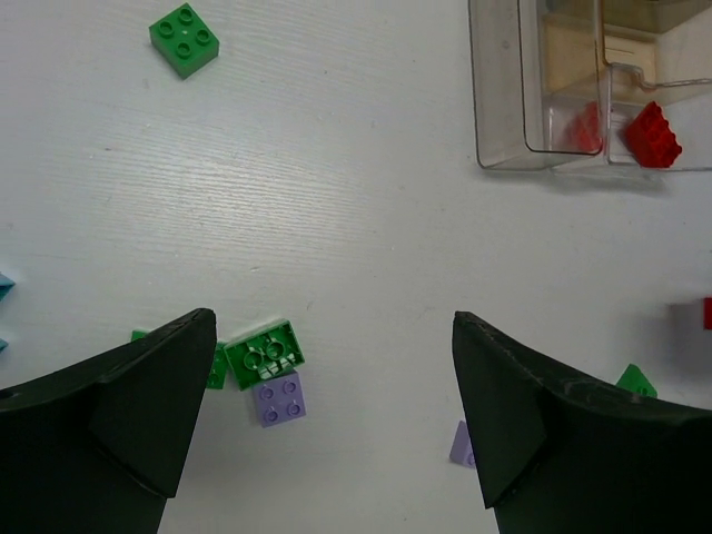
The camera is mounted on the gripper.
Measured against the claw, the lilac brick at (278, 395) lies left.
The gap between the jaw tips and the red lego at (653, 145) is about 17 inches.
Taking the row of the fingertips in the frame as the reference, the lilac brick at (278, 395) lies below it.
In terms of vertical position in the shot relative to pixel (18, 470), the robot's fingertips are further up.
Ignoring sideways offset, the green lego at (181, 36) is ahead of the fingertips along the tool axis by 8 inches.
